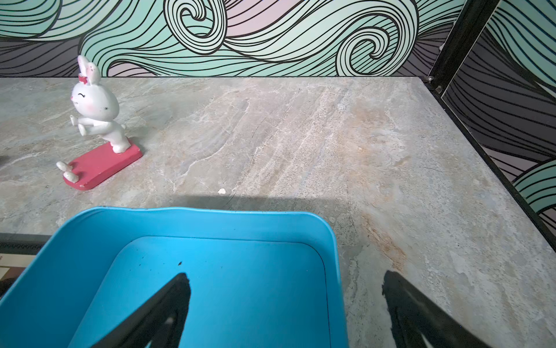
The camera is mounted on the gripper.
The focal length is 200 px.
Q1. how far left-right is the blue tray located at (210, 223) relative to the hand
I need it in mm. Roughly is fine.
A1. 58 mm left.

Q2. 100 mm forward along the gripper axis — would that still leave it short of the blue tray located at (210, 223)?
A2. No.

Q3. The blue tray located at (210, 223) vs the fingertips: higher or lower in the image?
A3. Higher.

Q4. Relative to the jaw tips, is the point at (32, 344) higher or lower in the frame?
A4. Lower.

